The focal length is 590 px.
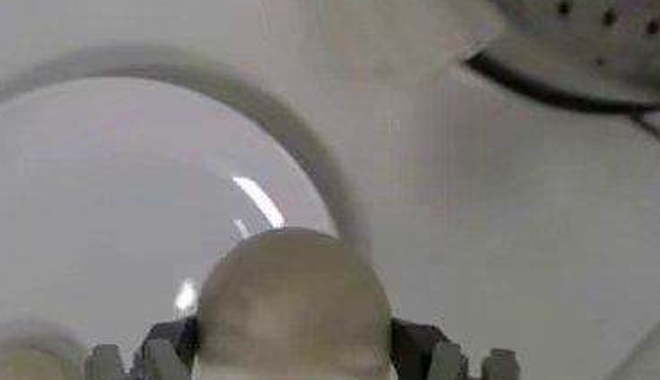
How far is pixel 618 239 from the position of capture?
1.661 ft

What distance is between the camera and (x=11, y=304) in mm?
384

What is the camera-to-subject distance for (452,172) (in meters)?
0.46

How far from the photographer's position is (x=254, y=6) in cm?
40.6

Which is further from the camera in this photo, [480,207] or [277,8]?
[480,207]

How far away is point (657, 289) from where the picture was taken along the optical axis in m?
0.52

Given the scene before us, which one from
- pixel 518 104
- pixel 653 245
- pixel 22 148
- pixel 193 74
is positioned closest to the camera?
pixel 22 148

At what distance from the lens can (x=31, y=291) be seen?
1.265 feet

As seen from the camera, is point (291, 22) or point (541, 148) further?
point (541, 148)

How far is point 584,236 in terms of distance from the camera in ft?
1.63

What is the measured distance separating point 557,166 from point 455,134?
90 mm

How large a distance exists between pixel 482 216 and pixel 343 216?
11.2 centimetres

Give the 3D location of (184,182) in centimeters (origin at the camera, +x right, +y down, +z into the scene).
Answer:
(-10.1, -0.5, 39.9)

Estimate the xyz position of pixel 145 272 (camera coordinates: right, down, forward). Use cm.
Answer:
(-13.0, 5.8, 40.4)

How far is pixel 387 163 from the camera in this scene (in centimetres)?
44.7

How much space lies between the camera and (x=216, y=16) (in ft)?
1.31

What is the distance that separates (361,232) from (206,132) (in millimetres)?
140

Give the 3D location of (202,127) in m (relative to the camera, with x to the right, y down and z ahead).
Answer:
(-0.085, -0.041, 0.386)

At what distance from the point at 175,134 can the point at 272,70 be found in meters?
0.08

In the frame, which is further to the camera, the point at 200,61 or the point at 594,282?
the point at 594,282

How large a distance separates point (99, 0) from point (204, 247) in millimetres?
180

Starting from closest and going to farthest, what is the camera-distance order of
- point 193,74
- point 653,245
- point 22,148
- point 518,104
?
1. point 22,148
2. point 193,74
3. point 518,104
4. point 653,245

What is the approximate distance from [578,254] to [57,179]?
404 millimetres
